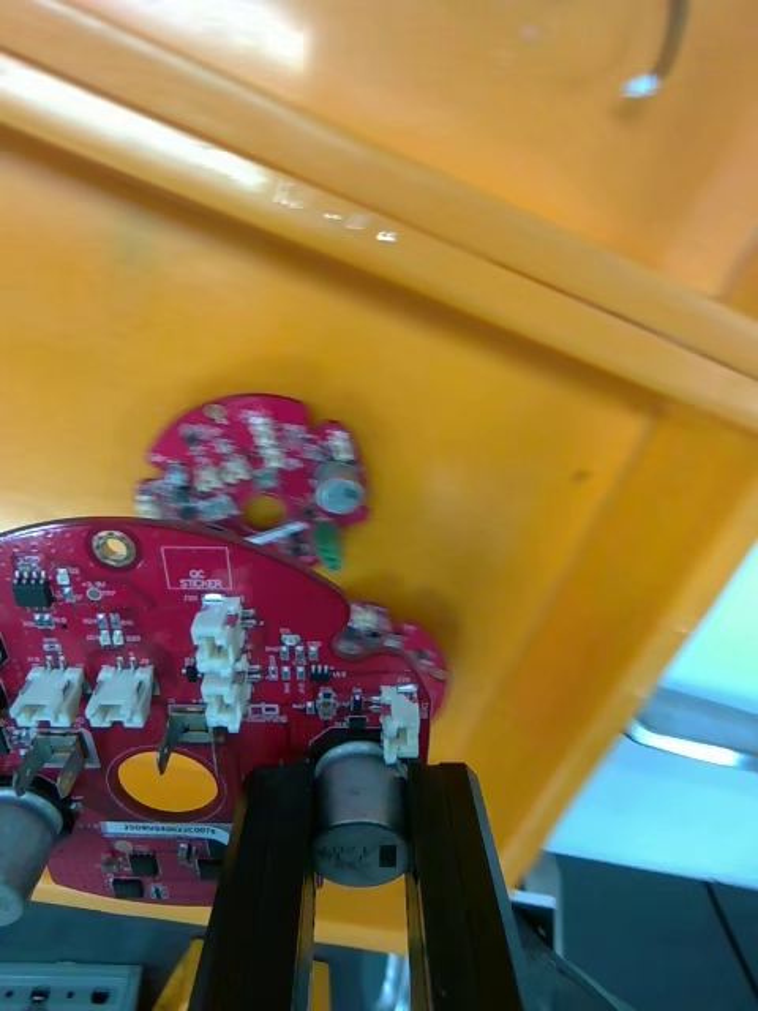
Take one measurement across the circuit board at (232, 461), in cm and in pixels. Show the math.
Physical size ≈ 8.4 cm
Opposite edges: (156, 439), (365, 500)
Apparent size = sqrt((365 - 156)^2 + (500 - 439)^2) = 218 px
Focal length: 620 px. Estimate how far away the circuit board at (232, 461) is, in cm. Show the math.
Depth = focal length * physical size / apparent size = 620 * 8.4 / 218 = 23.9 cm
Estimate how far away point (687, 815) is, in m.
0.390
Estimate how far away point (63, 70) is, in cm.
14.7
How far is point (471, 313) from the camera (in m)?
0.182
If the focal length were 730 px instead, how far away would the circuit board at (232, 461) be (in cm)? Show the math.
Depth = focal length * physical size / apparent size = 730 * 8.4 / 218 = 28.1 cm
